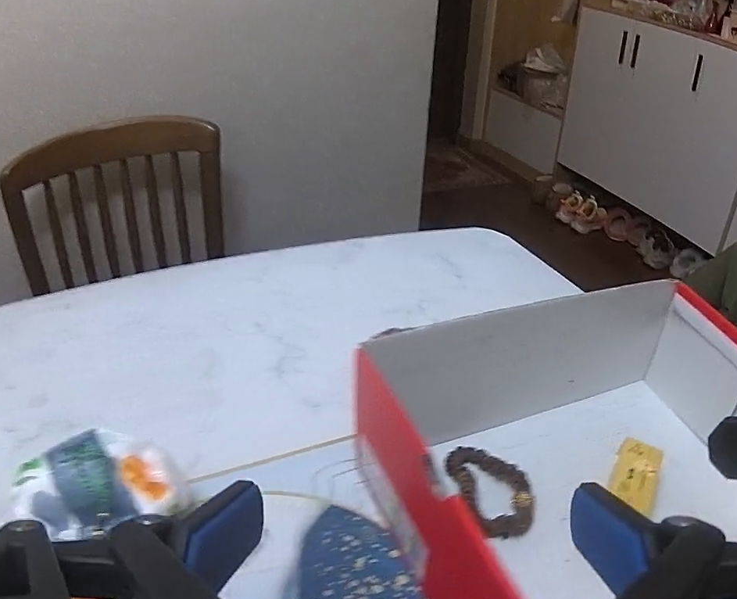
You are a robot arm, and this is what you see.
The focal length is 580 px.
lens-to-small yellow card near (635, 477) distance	35.1 cm
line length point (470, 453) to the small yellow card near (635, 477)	11.9 cm
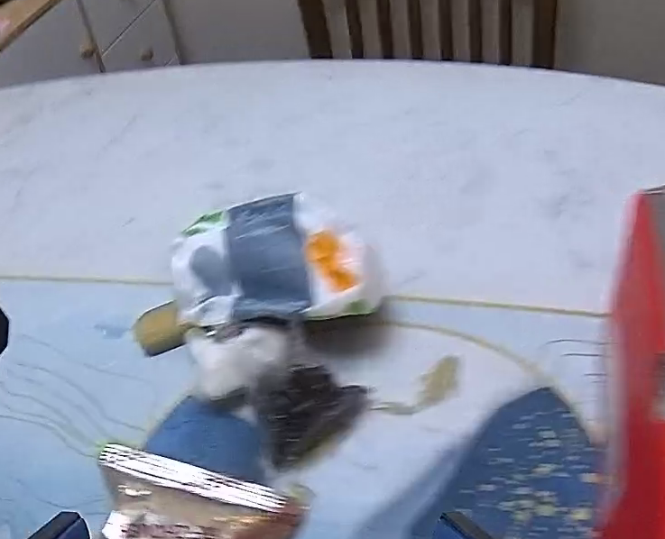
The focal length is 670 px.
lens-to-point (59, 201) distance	51.2 cm
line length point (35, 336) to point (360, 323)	20.7 cm
